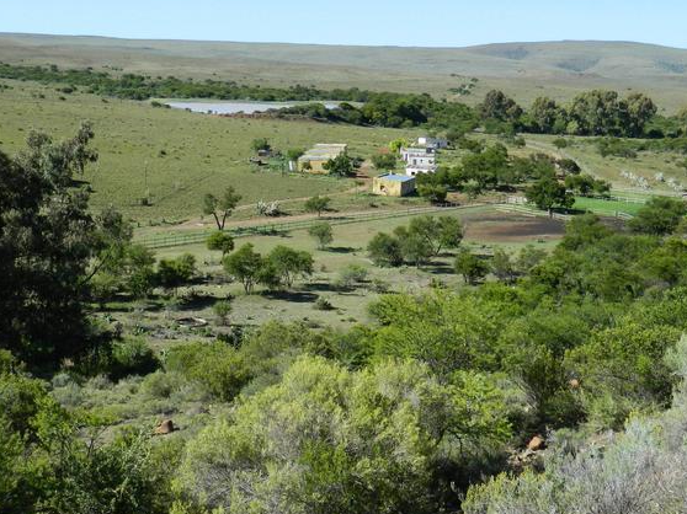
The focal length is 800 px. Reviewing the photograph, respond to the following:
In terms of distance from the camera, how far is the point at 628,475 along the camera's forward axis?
734 centimetres

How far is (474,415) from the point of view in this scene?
13.1 meters

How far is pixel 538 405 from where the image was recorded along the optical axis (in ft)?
51.3

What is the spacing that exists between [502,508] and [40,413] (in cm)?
757

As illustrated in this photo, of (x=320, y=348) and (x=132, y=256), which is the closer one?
(x=320, y=348)

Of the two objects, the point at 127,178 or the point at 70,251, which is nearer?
the point at 70,251

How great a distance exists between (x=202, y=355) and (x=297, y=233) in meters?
40.5

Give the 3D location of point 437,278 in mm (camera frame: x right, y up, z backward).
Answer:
(6084, -1435, -51149)

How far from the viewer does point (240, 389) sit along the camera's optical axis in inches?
877

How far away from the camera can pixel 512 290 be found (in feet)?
117

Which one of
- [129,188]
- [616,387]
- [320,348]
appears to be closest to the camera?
[616,387]

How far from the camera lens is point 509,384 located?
15.8 metres

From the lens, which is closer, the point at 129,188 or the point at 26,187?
the point at 26,187

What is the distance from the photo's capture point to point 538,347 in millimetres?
17274

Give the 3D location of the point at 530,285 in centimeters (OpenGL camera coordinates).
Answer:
(921, -146, -3898)

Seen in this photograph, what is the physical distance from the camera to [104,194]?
2821 inches

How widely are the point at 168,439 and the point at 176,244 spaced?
1813 inches

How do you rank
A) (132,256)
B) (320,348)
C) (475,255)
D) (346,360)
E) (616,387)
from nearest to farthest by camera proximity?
(616,387) < (346,360) < (320,348) < (132,256) < (475,255)

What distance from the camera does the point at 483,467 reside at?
12.6m

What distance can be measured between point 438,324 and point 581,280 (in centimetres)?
2401

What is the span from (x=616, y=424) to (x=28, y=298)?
22368 millimetres

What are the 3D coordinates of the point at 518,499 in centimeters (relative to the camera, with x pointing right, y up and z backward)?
(170, -236, -752)

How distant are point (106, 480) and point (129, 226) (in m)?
29.1
